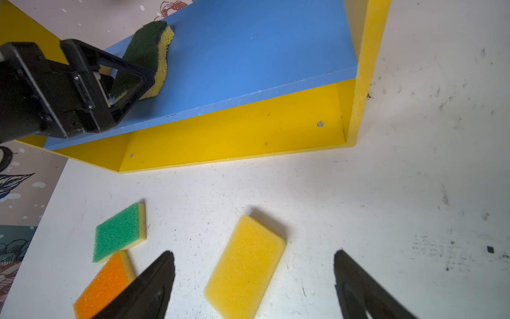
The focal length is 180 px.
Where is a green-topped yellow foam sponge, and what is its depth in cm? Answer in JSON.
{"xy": [147, 48], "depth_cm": 23.4}
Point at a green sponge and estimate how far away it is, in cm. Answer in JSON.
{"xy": [121, 233], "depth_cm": 34.1}
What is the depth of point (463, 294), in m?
0.17
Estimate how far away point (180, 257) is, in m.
0.30
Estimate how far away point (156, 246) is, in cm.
32.6
